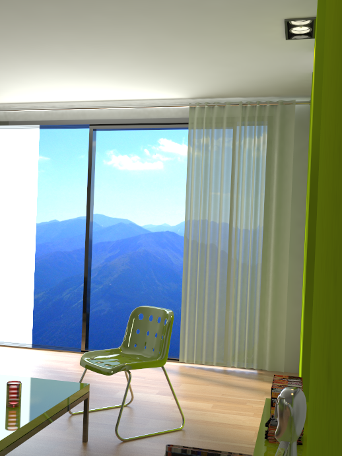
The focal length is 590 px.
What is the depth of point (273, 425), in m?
2.496
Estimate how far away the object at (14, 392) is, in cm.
298.3
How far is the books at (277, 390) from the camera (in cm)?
292.9
